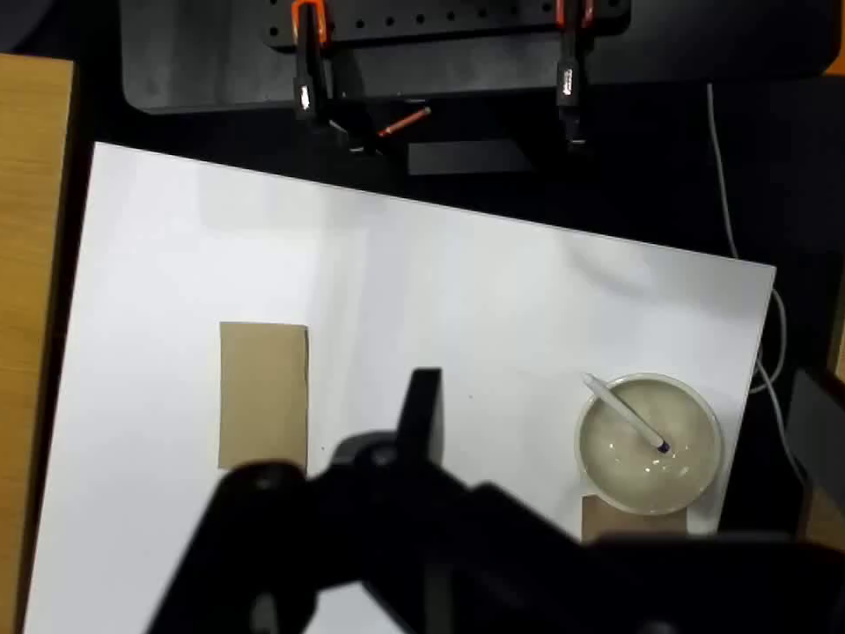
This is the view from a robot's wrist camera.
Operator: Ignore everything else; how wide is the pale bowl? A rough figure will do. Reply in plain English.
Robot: I'd estimate 13 centimeters.
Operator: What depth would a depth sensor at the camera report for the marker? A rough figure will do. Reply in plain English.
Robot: The marker sits about 62 centimeters away.
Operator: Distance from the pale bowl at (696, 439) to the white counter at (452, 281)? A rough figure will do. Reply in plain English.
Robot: Roughly 29 centimeters.
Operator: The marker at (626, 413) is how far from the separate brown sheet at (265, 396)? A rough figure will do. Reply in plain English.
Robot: 38 centimeters or so.
